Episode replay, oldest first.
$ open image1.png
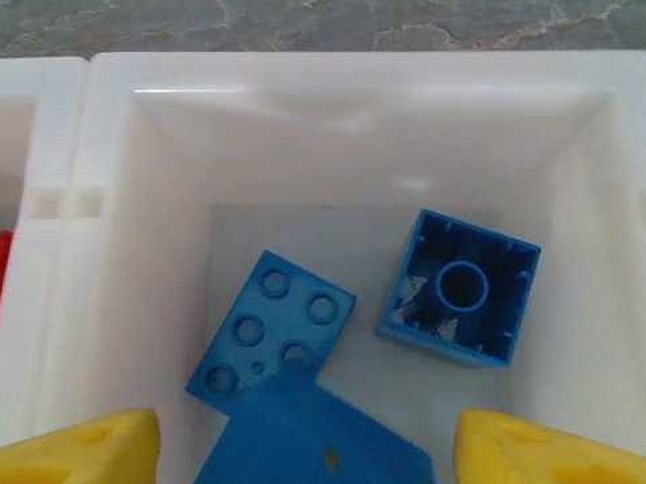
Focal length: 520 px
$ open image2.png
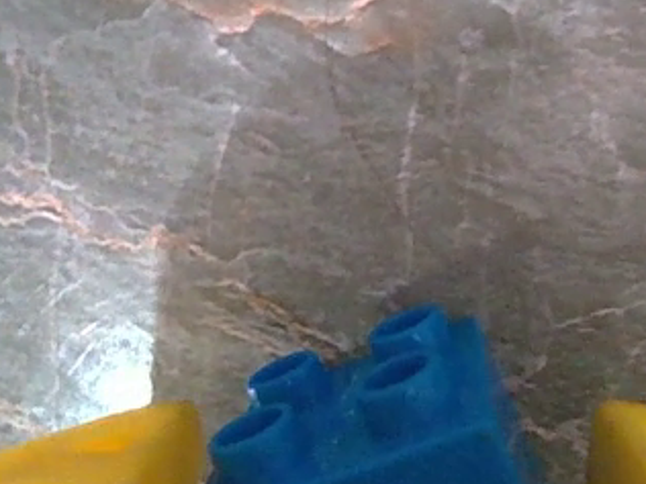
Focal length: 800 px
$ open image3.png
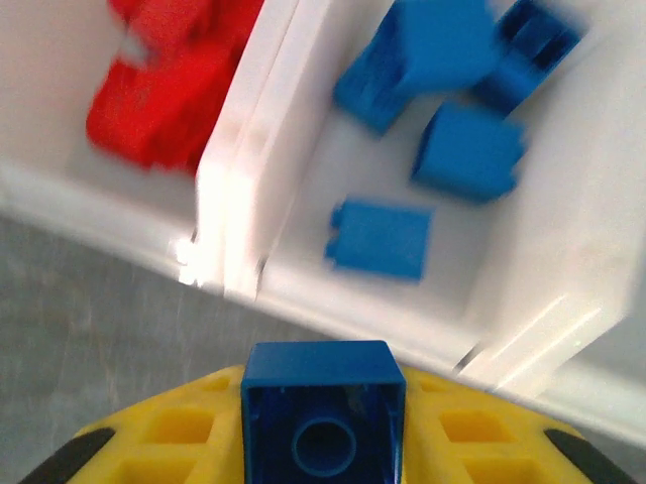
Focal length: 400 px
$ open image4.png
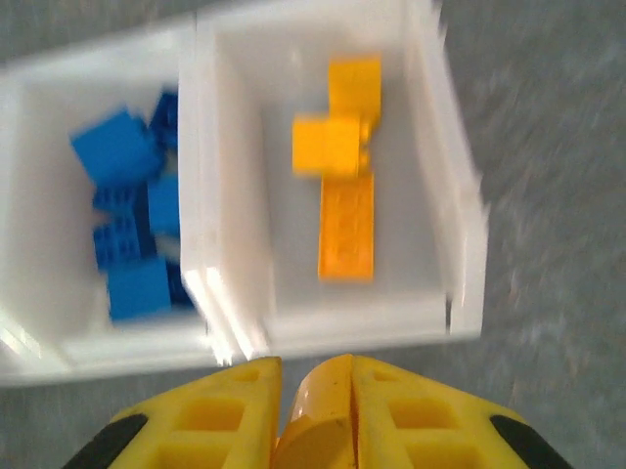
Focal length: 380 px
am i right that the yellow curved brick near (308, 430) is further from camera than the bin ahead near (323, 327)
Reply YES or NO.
NO

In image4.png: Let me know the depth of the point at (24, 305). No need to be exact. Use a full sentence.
The point at (24, 305) has a depth from the camera of 20 cm.

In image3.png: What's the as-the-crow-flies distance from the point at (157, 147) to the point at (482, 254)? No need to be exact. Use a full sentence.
A string stretched from the point at (157, 147) to the point at (482, 254) would measure 16 cm.

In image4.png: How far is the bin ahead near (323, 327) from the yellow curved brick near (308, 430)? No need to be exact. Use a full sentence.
Between the bin ahead near (323, 327) and the yellow curved brick near (308, 430), the distance is 11 cm.

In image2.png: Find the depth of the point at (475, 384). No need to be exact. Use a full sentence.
The range from the camera to the point at (475, 384) is 8 cm.

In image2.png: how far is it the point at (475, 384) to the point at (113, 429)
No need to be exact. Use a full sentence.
The 3D distance between the point at (475, 384) and the point at (113, 429) comes to 4 cm.

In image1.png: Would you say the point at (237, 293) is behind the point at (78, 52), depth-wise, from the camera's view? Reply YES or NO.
NO

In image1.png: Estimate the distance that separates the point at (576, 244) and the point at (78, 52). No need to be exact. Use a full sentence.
The point at (78, 52) lies at a distance from the point at (576, 244) of about 19 cm.

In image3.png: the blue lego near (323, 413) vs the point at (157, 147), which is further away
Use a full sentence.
Comparing the point at (157, 147) and the blue lego near (323, 413), the more distant object is the point at (157, 147).

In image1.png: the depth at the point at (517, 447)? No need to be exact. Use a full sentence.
Measured from the camera, the point at (517, 447) is 8 cm away.

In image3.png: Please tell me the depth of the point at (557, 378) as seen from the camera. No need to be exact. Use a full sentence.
Seen from the camera, the point at (557, 378) lies at a depth of 15 cm.

